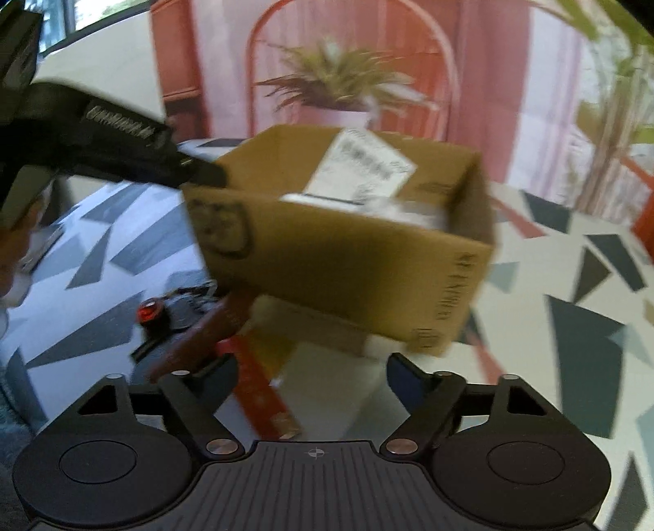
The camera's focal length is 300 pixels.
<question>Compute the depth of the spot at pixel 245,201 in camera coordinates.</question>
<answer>17.5 centimeters.</answer>
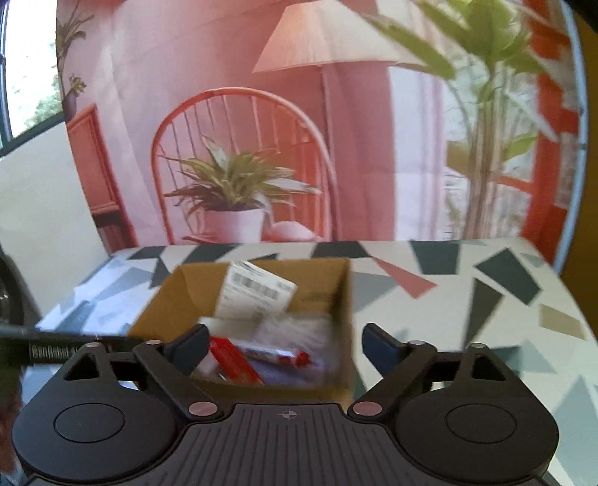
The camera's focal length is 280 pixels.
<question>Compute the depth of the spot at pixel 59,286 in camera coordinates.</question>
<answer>111.9 centimeters.</answer>
